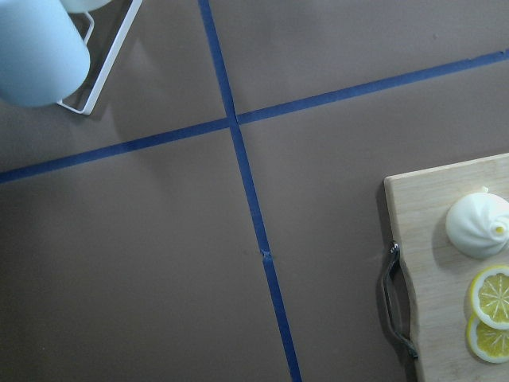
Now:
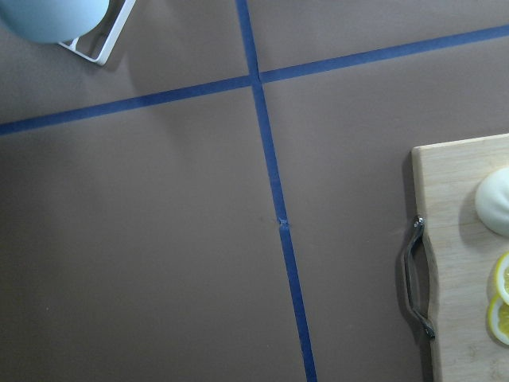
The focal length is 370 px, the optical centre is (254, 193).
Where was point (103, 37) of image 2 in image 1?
[88, 89]
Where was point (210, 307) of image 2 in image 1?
[200, 339]
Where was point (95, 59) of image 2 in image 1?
[81, 110]
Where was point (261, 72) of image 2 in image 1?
[238, 114]
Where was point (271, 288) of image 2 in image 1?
[258, 318]
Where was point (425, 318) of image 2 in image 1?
[408, 340]
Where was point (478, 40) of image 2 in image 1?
[439, 74]
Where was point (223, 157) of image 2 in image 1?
[206, 195]
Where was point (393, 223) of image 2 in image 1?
[371, 249]
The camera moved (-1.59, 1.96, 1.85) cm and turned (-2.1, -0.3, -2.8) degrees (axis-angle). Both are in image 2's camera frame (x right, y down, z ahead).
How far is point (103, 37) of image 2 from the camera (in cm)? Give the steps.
In image 1: (88, 89)
Lens distortion: small
Without the rotation = (88, 89) rotated by (2.1, 0.3, 2.8) degrees = (94, 66)
Disparity in y = 66 - 37 = 29 px
Pixels from centre = 66 - 193 = -127 px
Depth = (focal length * move down - pixels from centre * move ahead) / disparity = (370 * 1.96 - (-127) * 1.85) / 29 = (725.2 - (-234.95)) / 29 = 960.15 / 29 = 33.1 cm
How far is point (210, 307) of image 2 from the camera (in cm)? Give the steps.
In image 1: (200, 339)
Lens distortion: small
Without the rotation = (200, 339) rotated by (2.1, 0.3, 2.8) degrees = (196, 321)
Disparity in x = 196 - 210 = -14 px
Pixels from centre = 196 - 254 = -58 px
Depth = (focal length * move right - pixels from centre * move ahead) / disparity = (370 * (-1.59) - (-58) * 1.85) / (-14) = (-588.3 - (-107.3)) / (-14) = -481 / (-14) = 34.4 cm
